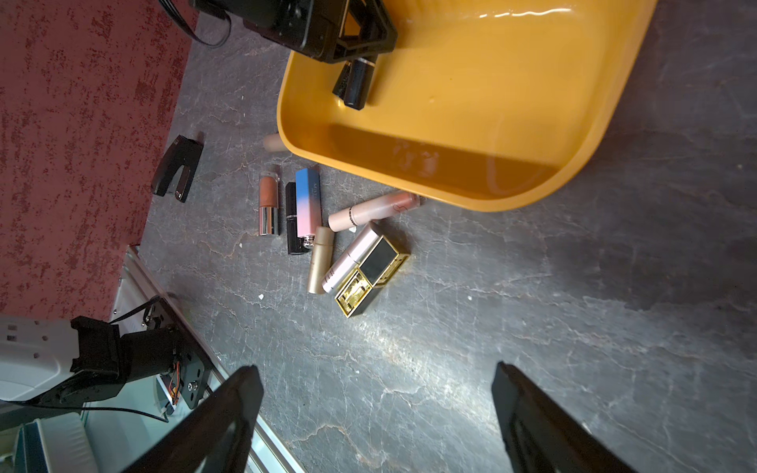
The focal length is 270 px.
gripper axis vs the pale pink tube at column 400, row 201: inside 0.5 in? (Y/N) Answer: N
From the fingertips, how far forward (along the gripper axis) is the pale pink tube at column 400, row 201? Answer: 153 mm
